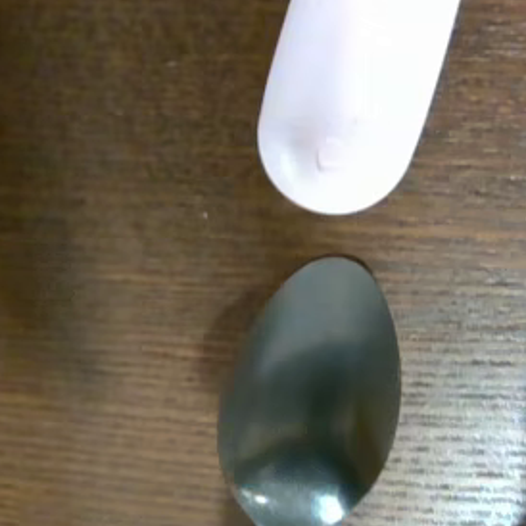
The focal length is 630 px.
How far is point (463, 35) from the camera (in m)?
0.086
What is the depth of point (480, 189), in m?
0.094
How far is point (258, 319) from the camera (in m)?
0.104
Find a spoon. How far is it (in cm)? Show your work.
Location: (313, 394)
Endpoints: (223, 470), (381, 470)
Size in pixels = 381 - 223 = 158 px
True size: about 2.5 cm
Depth = focal length * true size / size in pixels = 630 * 2.5 / 158 = 10.0 cm
